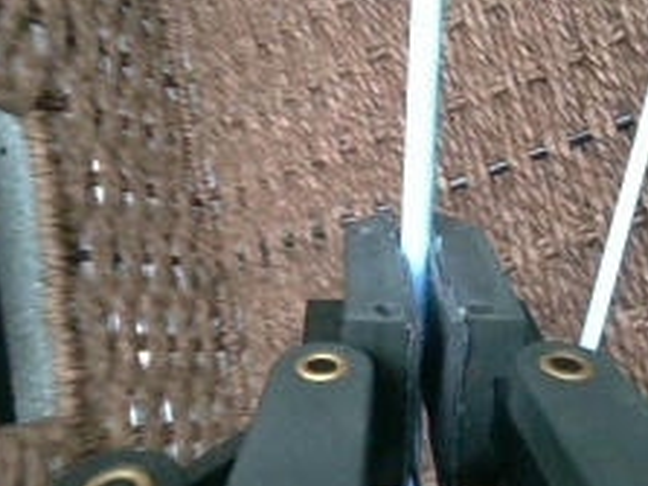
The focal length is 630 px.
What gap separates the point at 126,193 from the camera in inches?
7.67

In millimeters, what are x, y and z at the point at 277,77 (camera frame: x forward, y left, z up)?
(220, 16, 58)

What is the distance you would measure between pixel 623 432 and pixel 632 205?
0.122 meters

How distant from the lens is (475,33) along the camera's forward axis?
0.190 metres

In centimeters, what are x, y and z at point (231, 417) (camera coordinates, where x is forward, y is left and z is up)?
(20.8, 3.0, -5.7)

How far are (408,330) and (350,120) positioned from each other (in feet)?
0.452

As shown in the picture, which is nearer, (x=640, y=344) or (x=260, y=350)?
(x=640, y=344)

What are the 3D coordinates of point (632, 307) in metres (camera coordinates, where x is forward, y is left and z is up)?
(0.163, -0.081, -0.017)

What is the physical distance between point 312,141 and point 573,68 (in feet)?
0.277

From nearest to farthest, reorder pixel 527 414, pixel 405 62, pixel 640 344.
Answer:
pixel 527 414 → pixel 640 344 → pixel 405 62

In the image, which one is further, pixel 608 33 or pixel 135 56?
pixel 135 56

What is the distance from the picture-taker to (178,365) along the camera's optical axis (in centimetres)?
19.5

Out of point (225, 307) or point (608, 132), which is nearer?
point (608, 132)

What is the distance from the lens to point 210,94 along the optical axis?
0.231 metres

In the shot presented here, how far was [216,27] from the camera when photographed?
23.3cm

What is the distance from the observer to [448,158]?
19.1 centimetres

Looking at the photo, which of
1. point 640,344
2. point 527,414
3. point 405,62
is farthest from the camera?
point 405,62

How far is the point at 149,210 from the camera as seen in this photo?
0.201 meters

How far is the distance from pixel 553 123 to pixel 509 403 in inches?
4.94

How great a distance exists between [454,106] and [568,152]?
37 mm

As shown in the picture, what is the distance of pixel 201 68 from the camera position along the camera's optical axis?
23.4 cm

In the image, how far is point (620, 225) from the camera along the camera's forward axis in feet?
0.546

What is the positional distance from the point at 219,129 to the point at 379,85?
0.062m
